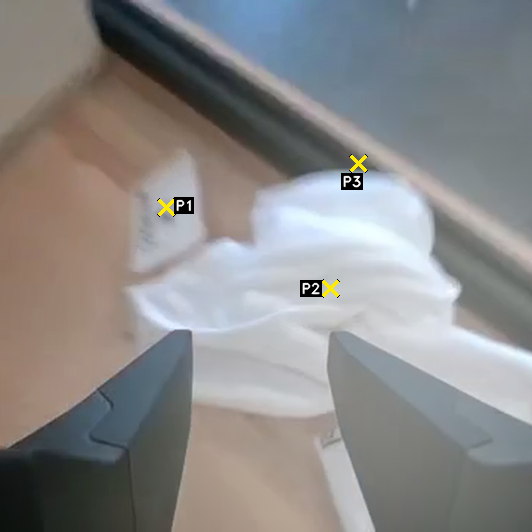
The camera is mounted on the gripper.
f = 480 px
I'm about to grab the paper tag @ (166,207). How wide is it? Best guess: 32 mm.
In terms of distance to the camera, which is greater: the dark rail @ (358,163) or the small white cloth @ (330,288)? The dark rail.
